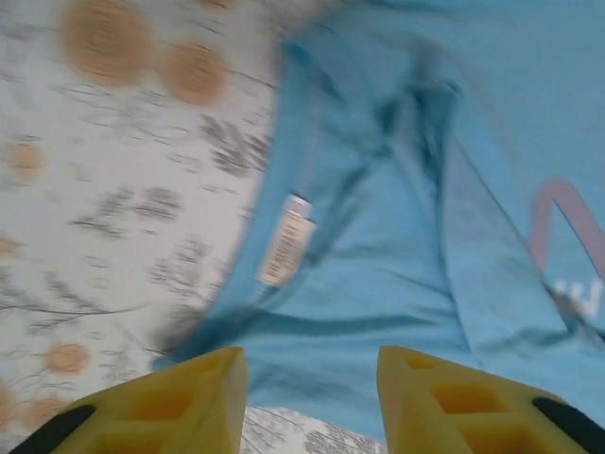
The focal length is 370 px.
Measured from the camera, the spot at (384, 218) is 19.9 cm away.
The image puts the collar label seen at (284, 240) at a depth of 19.6 cm.
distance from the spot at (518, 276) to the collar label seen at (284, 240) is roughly 14.2 cm
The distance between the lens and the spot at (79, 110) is 16.9 cm.
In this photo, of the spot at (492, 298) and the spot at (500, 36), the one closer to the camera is the spot at (500, 36).
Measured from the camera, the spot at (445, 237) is 20.6 cm away.
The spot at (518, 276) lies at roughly 21.8 cm from the camera.
